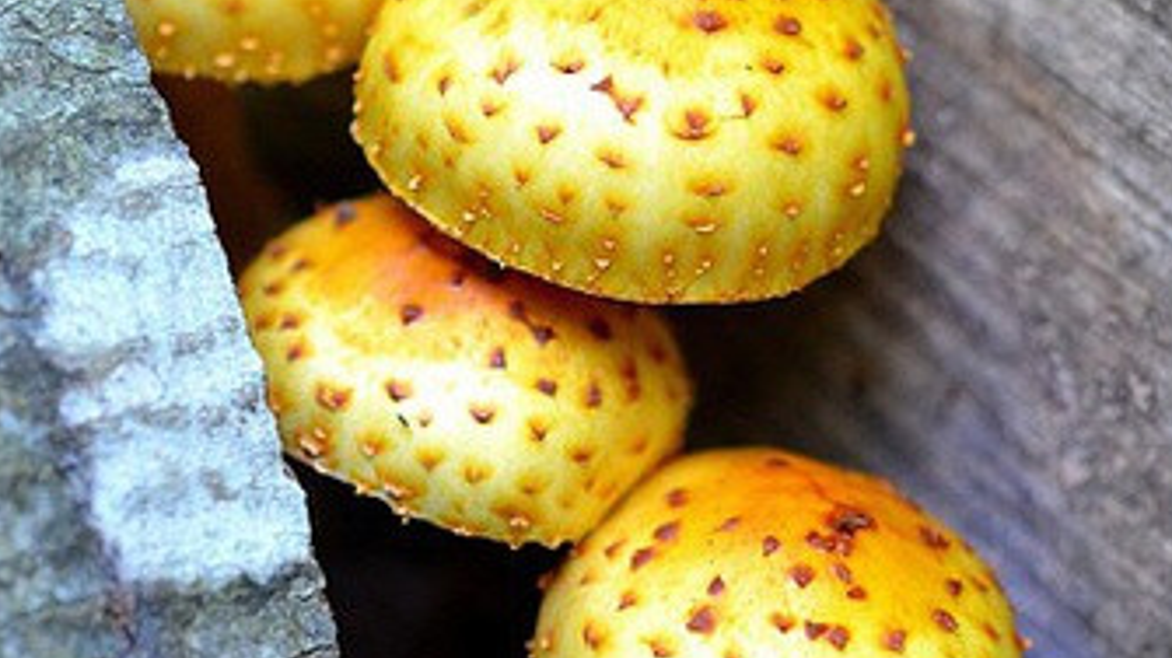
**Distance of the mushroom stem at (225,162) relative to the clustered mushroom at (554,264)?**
3.3 inches

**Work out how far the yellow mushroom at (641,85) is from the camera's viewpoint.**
12.2 inches

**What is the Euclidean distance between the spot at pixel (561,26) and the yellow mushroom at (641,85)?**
0.4 inches

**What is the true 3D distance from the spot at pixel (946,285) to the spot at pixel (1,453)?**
4.8 inches

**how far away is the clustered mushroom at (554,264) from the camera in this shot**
12.4 inches

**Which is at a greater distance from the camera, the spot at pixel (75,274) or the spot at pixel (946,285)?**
the spot at pixel (946,285)

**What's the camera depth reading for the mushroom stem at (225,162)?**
15.2 inches

